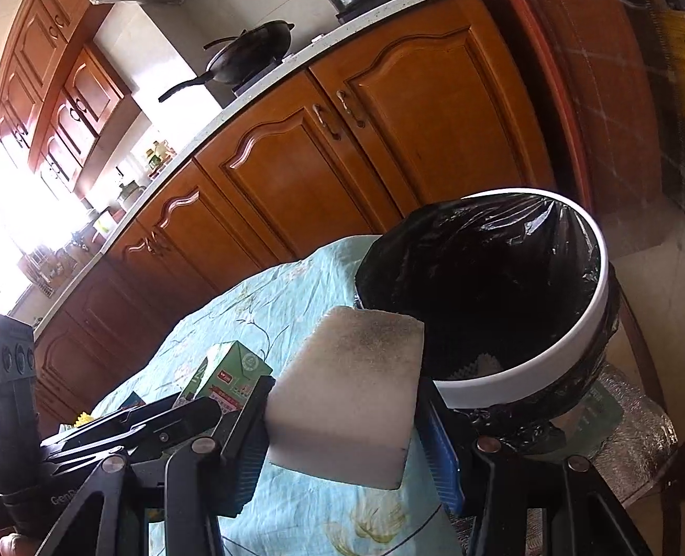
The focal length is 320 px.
1. How far from the camera would you say the bin located at (546, 376) is?
0.14 metres.
2. How far off is point (88, 150) from whoever took this picture?
1.20 metres.
3. How far into the scene is the white sponge block located at (350, 397), counting from the camera?
0.10 metres.
4. Is the carton located at (232, 373) further back in the scene than point (277, 61)? (Y/N)
N.
5. Need depth of point (89, 134) from the camera.
1.13 metres.
6. distance from camera to point (403, 361)?
0.12 metres.
7. What is the distance between the camera and point (200, 278)?
1.26 metres.
